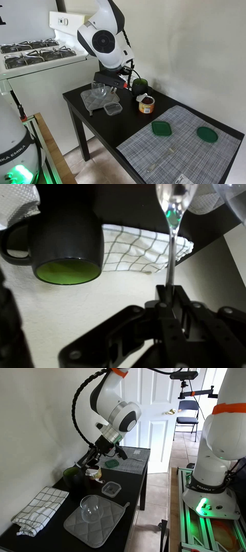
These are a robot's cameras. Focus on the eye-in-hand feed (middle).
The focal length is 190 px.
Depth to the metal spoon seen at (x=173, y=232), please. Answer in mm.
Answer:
152 mm
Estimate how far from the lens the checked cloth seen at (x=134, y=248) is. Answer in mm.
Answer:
409 mm
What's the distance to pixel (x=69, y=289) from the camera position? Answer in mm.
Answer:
411 mm
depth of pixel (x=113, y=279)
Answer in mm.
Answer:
477 mm
